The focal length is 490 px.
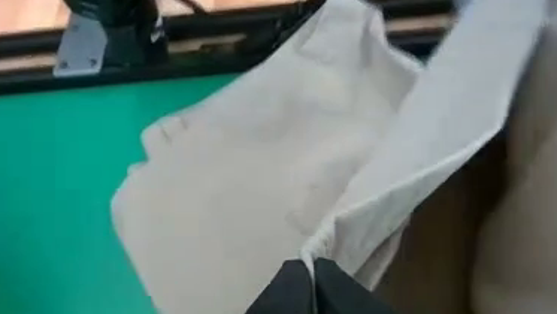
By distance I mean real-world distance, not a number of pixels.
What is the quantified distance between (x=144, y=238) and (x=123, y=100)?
6.05 inches

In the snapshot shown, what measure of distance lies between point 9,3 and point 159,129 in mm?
290

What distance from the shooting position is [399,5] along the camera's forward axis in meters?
0.48

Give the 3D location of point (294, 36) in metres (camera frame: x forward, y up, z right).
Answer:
(0.455, 0.109, 0.014)

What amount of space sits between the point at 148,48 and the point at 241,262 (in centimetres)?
22.9

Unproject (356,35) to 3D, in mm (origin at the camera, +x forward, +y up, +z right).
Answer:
(438, 106, 67)

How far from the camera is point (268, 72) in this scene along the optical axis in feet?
1.44

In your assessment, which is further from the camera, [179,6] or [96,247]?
[179,6]

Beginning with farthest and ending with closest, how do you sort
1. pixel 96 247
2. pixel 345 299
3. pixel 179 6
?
pixel 179 6
pixel 96 247
pixel 345 299

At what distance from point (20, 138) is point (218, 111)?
197 millimetres

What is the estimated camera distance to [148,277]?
1.192 feet

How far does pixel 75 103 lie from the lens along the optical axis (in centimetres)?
47.0

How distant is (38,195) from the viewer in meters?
0.41

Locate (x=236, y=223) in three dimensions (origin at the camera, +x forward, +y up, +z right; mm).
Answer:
(377, -53, -34)

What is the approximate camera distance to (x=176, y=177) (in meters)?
0.41

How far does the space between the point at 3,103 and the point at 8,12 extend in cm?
14.3

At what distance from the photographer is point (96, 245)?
0.38m

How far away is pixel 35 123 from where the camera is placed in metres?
0.46

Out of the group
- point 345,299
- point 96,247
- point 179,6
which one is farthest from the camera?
point 179,6

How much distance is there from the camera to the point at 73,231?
392mm

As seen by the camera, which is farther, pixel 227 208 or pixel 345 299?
pixel 227 208

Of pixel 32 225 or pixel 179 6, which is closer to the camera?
pixel 32 225

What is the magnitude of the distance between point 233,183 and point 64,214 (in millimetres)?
149
